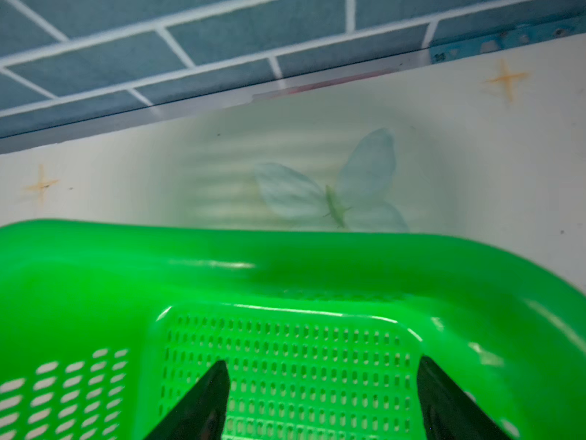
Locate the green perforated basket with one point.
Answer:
[304,259]

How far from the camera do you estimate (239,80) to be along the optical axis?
8.43 inches

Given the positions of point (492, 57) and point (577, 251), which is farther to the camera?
point (492, 57)

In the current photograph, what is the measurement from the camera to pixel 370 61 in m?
0.193

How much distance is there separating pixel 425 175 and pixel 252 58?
0.496ft

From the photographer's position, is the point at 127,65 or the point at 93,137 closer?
the point at 127,65

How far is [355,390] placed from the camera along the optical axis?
14.7 cm

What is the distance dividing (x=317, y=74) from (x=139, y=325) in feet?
0.710

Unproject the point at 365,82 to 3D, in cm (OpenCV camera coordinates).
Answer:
(5.5, -9.6, 18.3)

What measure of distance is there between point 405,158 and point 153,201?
0.193 metres

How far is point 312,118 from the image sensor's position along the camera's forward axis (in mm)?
187

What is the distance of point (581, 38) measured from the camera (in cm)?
15.4

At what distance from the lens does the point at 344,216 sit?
17.0cm

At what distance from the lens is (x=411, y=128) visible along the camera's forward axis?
0.557 ft

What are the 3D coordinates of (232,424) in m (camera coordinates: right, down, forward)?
(-0.038, 0.125, 0.161)

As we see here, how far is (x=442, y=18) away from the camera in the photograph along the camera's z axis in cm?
16.5

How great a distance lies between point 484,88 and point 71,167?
326mm

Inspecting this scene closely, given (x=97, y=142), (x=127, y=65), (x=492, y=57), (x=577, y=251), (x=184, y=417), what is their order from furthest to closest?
(x=97, y=142) → (x=127, y=65) → (x=492, y=57) → (x=577, y=251) → (x=184, y=417)
